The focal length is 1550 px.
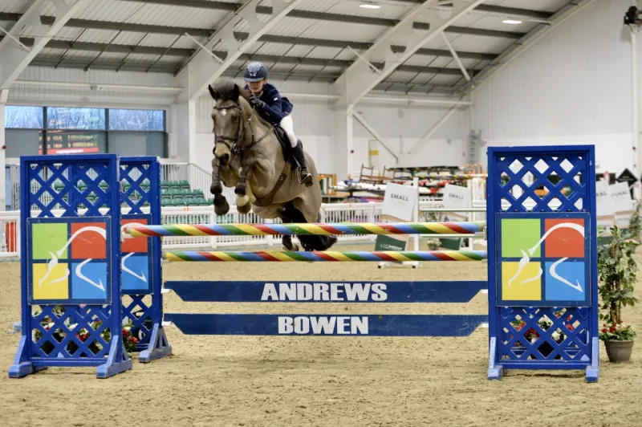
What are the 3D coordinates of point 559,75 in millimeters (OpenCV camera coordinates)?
(7966, -4619, 51556)

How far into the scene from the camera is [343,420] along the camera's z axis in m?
7.49

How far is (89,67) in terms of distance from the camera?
42219mm

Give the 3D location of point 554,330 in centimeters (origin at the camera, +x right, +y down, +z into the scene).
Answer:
(144, 72, 956)

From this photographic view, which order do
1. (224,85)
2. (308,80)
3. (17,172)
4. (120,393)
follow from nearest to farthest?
(120,393), (224,85), (17,172), (308,80)

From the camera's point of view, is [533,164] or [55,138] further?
[55,138]

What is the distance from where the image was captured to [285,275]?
836 inches

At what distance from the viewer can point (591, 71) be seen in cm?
4995

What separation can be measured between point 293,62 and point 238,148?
35953 mm

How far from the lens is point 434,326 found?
10.3 metres

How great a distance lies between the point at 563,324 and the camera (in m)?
9.52

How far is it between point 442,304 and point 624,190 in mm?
13673

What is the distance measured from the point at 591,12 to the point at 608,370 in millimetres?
40635

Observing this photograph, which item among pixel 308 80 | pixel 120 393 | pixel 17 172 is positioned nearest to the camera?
pixel 120 393

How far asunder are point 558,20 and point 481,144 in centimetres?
736

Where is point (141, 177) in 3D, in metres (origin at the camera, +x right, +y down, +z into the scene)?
(-1.32, -0.26, 11.38)

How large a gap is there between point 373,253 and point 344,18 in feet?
110

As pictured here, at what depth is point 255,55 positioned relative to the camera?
4566 centimetres

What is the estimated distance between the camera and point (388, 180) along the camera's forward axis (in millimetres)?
43503

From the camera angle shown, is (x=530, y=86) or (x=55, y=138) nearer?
(x=55, y=138)

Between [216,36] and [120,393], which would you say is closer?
[120,393]

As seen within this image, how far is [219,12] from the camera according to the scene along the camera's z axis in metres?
39.4

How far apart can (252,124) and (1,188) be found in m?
25.1
